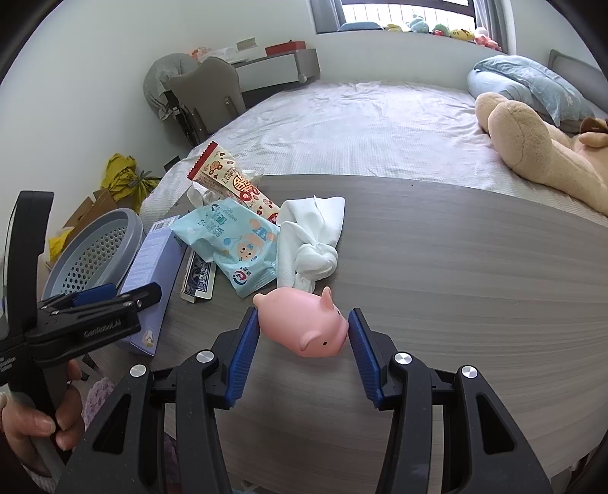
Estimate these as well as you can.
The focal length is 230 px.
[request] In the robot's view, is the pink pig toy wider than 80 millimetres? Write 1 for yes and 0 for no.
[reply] 0
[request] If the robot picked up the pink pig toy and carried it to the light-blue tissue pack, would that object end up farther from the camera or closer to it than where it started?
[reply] farther
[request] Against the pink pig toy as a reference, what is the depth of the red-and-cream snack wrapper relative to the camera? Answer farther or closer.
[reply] farther
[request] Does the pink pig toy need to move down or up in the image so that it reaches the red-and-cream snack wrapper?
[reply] up
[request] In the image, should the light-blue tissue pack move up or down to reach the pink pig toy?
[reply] down
